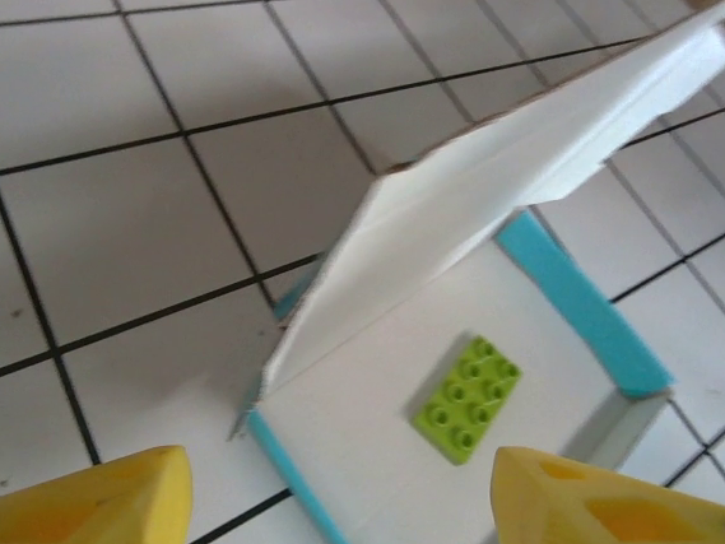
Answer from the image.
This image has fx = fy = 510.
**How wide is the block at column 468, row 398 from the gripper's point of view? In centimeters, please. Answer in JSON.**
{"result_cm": 3.2}

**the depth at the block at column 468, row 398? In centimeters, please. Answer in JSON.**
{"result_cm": 25.7}

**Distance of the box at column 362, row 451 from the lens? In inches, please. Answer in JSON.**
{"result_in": 9.4}

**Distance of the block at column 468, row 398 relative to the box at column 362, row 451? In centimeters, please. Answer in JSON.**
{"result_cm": 6.2}

